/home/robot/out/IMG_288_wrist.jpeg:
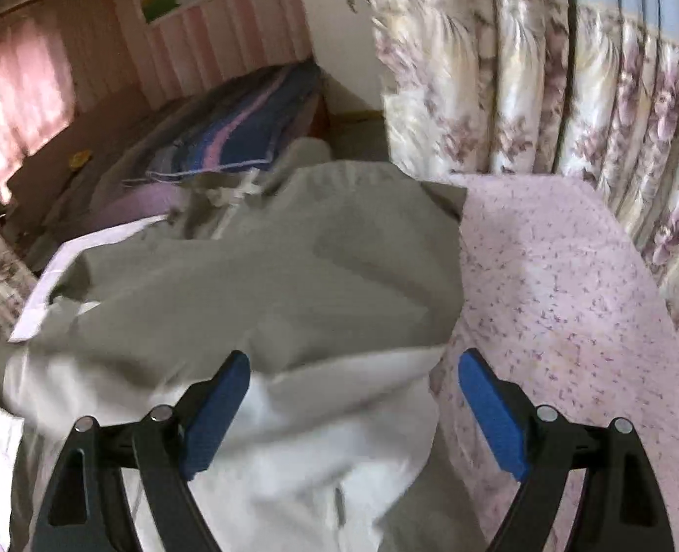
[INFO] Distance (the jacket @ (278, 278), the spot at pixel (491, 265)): 173 mm
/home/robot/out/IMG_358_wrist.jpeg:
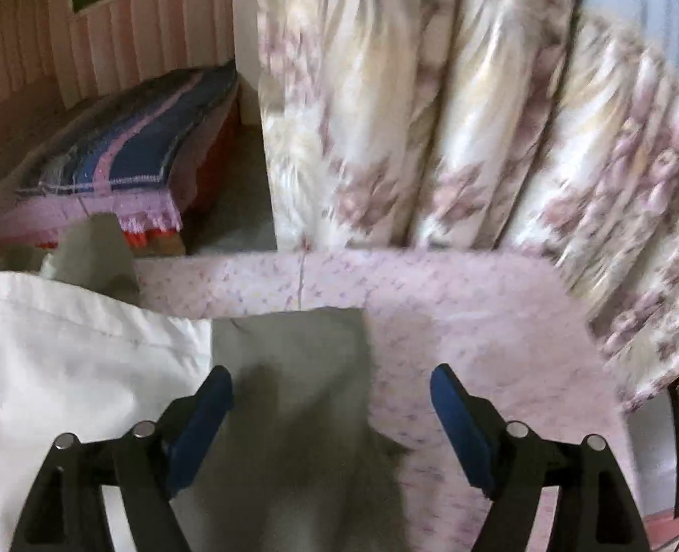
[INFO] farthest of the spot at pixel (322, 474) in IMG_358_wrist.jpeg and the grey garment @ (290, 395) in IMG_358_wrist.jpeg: the grey garment @ (290, 395) in IMG_358_wrist.jpeg
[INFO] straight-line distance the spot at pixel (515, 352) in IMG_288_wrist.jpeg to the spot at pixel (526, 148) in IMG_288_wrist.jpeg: 253 mm
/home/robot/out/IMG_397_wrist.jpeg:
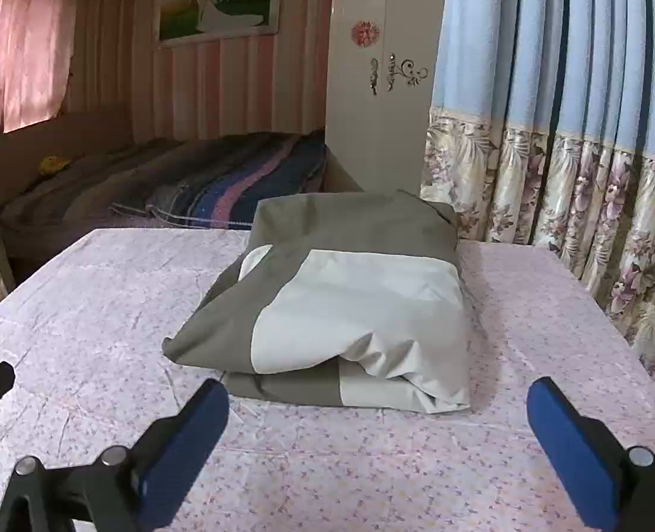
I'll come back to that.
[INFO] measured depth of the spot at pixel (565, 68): 504 mm
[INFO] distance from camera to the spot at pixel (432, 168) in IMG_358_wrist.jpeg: 210 mm
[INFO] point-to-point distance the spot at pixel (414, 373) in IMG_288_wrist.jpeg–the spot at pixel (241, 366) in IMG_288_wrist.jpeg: 87 mm
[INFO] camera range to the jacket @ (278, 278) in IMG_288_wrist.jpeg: 182 mm
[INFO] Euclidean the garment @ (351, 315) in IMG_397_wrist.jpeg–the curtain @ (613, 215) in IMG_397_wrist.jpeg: 622 mm
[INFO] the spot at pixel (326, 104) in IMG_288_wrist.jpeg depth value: 2189 mm
